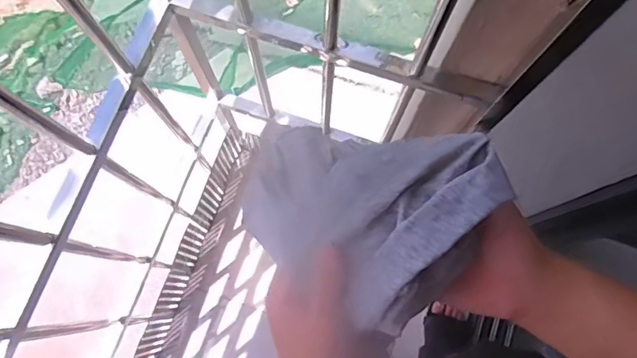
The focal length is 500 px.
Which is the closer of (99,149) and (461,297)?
(461,297)

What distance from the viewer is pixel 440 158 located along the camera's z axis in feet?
0.95

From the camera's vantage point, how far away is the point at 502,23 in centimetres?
53.4

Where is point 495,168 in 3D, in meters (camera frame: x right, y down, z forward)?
(0.101, -0.006, 0.288)

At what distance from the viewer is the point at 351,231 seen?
0.908 ft

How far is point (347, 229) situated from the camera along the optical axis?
27.8 cm

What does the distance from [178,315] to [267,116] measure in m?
0.62

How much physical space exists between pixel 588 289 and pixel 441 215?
13.0 cm

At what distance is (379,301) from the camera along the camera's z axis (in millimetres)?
270

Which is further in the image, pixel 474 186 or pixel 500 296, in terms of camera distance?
pixel 500 296

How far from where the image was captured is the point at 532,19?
1.700 feet

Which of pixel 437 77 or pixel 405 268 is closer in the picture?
pixel 405 268

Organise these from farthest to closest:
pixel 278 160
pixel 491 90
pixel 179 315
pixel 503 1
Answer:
pixel 179 315, pixel 491 90, pixel 503 1, pixel 278 160

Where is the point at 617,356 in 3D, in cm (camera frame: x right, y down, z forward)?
(19.1, 11.3, 32.3)

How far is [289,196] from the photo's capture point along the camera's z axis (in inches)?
11.70

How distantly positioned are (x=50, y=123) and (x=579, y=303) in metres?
0.52

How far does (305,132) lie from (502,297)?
0.591ft

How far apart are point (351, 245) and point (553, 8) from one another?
0.36 m

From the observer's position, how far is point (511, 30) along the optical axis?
1.789ft

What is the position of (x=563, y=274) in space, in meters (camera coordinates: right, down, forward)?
(0.160, 0.062, 0.329)

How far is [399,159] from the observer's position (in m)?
0.29

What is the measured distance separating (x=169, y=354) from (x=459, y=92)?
103.2 centimetres

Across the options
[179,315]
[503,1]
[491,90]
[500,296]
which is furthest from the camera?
[179,315]
